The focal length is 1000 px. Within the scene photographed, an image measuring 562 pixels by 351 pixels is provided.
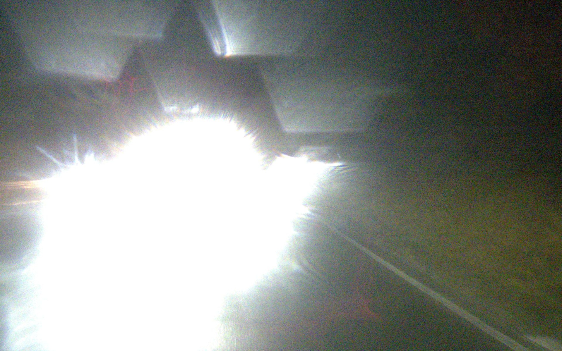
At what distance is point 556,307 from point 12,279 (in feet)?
22.1

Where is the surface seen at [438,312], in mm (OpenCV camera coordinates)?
(1677, 1472, 10581)

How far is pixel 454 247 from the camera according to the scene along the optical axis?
58.9 feet

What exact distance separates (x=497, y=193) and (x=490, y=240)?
448 centimetres

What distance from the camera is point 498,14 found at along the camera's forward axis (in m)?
20.5

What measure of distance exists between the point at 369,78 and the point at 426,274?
1386 inches

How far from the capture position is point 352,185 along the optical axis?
160 ft

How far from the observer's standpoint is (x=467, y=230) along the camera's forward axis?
65.1 ft

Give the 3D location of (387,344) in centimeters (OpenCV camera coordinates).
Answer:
(93, 147, 862)

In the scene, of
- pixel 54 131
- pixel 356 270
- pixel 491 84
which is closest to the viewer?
pixel 356 270

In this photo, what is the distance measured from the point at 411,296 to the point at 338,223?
46.6 feet

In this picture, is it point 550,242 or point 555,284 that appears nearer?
point 555,284

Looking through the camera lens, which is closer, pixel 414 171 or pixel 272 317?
pixel 272 317

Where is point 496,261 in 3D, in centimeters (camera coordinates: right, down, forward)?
(317, 130, 1462)

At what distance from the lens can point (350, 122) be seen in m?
66.2

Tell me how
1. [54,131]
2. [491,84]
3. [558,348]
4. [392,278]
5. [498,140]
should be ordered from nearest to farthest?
[558,348] → [392,278] → [498,140] → [491,84] → [54,131]

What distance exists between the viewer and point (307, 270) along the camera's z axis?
14742 mm

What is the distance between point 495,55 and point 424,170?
14.5 feet

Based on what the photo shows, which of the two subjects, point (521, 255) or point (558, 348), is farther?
point (521, 255)

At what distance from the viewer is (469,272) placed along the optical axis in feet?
46.4

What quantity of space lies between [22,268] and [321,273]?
4.30m

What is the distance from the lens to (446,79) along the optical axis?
36184 millimetres

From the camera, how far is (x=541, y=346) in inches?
332
